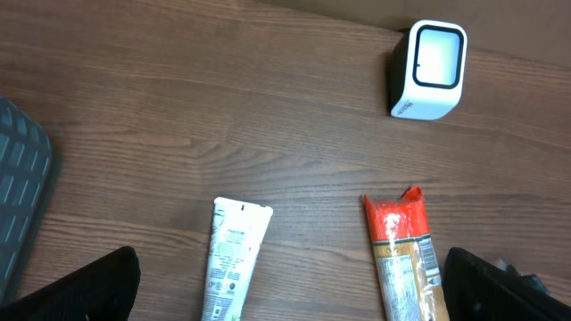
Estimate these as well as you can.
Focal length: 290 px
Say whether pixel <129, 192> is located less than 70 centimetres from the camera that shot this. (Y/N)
Y
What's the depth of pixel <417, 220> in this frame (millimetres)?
388 millimetres
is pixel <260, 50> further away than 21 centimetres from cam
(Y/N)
Y
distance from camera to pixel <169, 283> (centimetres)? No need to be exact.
36 centimetres
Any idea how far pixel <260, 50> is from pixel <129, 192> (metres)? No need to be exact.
0.28 metres
